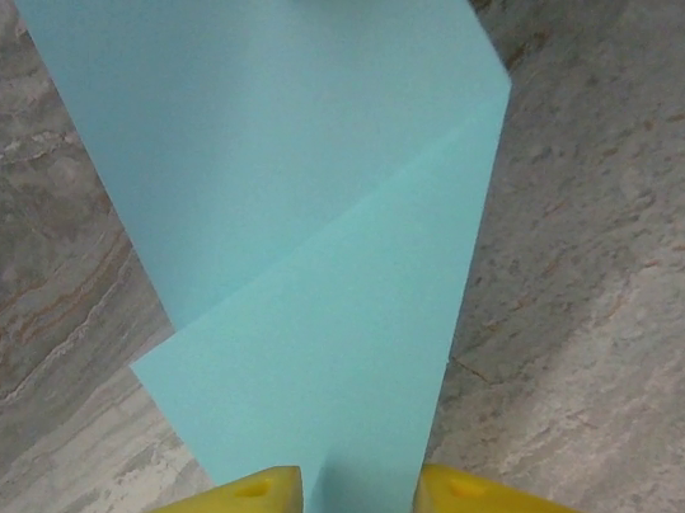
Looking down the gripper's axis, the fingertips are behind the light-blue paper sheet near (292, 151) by 5.4cm.
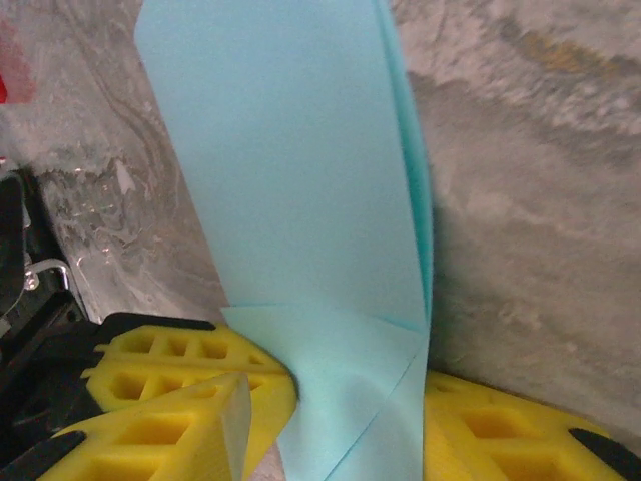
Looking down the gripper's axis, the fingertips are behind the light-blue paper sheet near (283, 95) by 3.5cm.
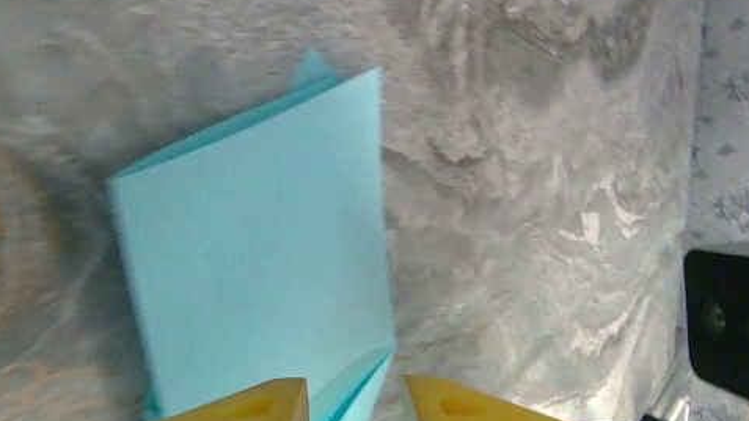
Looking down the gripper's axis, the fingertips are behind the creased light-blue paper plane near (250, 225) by 7.0cm.
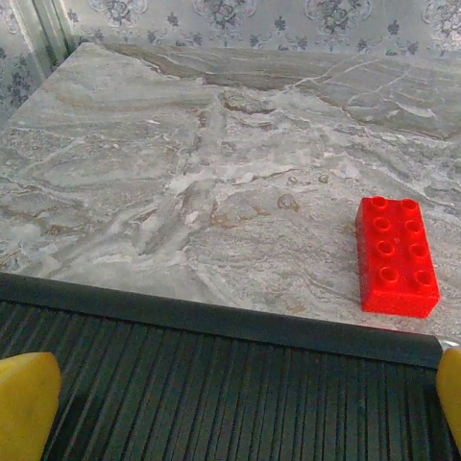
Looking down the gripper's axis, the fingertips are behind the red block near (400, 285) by 8.1cm.
